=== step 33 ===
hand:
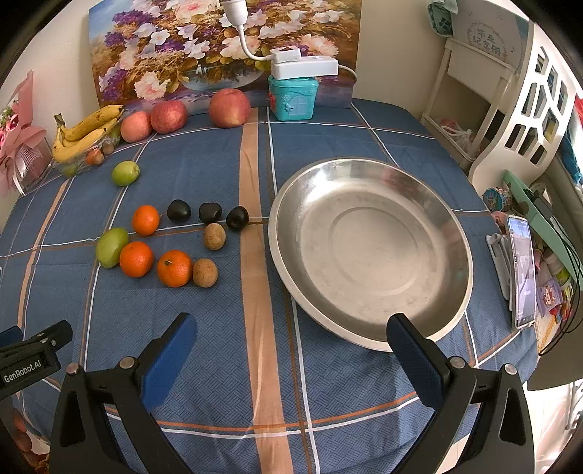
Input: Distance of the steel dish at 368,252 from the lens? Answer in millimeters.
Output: 231
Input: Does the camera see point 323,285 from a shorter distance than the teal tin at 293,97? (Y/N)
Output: Y.
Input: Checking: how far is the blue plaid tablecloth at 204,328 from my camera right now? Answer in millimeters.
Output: 181
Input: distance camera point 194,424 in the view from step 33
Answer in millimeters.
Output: 132
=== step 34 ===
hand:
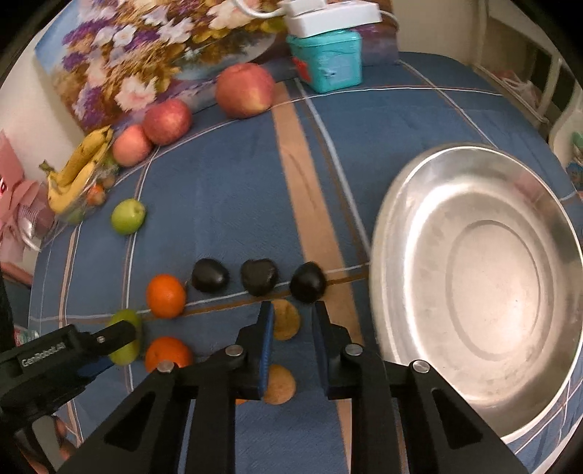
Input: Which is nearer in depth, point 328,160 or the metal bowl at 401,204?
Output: metal bowl at 401,204
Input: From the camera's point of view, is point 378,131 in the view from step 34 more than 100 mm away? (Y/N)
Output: Y.
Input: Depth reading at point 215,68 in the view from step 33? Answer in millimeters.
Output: 313
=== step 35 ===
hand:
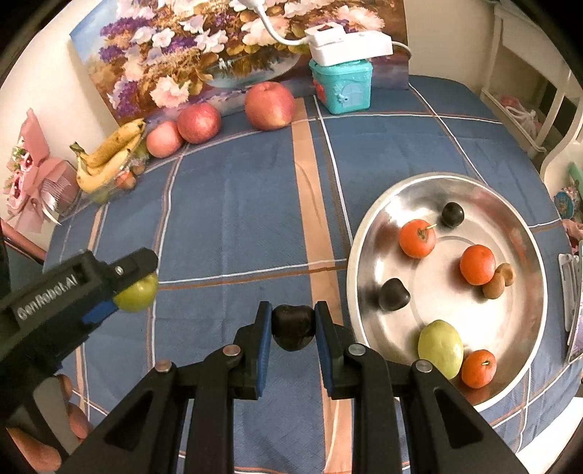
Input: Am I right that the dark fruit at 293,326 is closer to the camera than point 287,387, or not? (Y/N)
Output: Y.
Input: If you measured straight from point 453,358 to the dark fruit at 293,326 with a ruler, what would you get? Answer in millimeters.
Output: 130
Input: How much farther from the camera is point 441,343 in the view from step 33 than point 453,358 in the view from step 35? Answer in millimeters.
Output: 56
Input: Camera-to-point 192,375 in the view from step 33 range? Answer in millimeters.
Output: 157
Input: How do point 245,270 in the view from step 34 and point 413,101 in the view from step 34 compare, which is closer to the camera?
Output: point 245,270 in the view from step 34
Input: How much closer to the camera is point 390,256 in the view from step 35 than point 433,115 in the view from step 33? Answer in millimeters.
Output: 254
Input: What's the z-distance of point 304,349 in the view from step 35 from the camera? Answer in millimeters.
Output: 181
